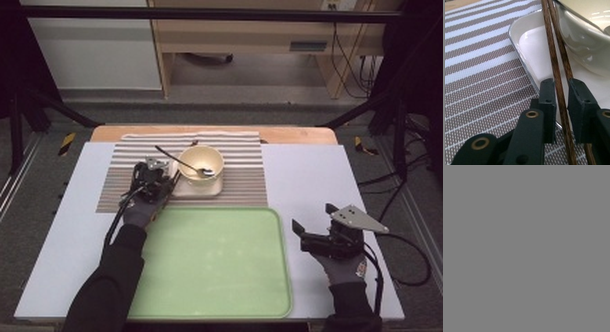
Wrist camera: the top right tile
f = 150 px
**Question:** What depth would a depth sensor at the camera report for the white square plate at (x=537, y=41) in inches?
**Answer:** 7.0 inches.

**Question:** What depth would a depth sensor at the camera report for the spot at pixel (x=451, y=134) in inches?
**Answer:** 5.2 inches.

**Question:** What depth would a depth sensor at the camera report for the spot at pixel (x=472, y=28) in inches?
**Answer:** 8.0 inches.

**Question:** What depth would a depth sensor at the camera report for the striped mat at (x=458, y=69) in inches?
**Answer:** 6.7 inches.

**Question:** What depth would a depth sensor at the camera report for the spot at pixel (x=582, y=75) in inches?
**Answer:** 5.7 inches.

